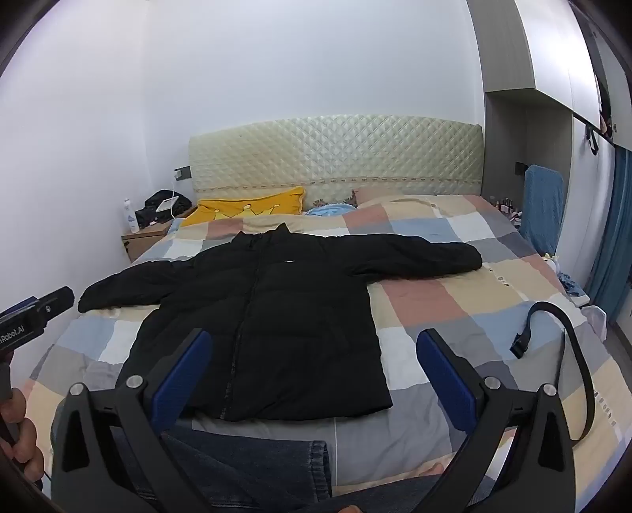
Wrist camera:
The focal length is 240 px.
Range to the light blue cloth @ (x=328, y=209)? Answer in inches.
The light blue cloth @ (x=328, y=209) sits about 46.5 inches away.

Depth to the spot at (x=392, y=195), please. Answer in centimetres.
About 111.8 centimetres from the camera.

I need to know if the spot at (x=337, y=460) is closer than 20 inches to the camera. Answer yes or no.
Yes.

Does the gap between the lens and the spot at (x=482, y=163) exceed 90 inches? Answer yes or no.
No.

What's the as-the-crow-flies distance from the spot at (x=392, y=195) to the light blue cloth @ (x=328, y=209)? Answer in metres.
About 0.323 metres.

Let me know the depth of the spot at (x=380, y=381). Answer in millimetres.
The camera is 345 millimetres from the spot at (x=380, y=381).

